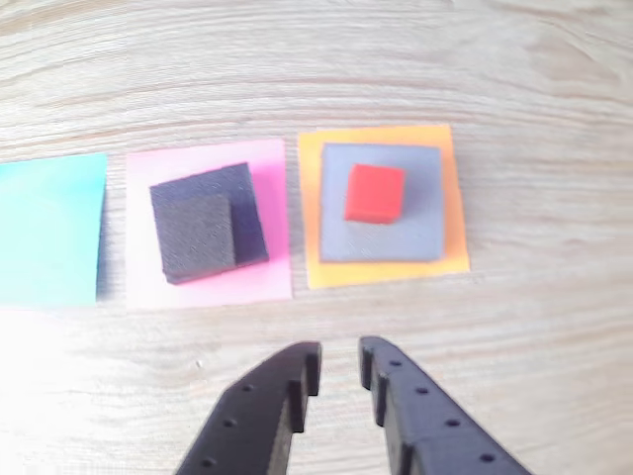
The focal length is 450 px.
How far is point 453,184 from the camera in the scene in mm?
318

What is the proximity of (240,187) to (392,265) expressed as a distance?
0.379 ft

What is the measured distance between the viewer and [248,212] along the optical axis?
28.5 centimetres

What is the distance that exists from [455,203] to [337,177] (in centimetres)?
9.0

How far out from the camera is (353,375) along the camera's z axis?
292mm

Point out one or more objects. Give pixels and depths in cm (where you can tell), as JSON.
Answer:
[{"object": "pink paper", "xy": [268, 281]}, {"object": "black block", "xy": [253, 223], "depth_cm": 28.4}, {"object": "wide grey block", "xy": [428, 233], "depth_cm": 29.6}, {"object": "small dark grey block", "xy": [197, 237], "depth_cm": 26.7}, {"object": "red cube", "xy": [374, 193], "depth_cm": 27.6}, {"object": "orange paper", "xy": [455, 262], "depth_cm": 31.1}]

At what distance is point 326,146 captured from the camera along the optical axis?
0.307m

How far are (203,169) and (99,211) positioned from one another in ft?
0.275

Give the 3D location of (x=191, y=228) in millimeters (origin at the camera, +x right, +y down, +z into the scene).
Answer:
(-70, 2, 268)

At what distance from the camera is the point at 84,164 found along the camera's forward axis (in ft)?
1.019

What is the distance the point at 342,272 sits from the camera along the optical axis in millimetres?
307

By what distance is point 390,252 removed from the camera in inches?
11.54

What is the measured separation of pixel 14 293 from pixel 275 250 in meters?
0.212

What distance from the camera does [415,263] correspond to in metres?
0.307

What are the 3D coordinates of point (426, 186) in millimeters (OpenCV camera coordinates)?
(81, -26, 300)
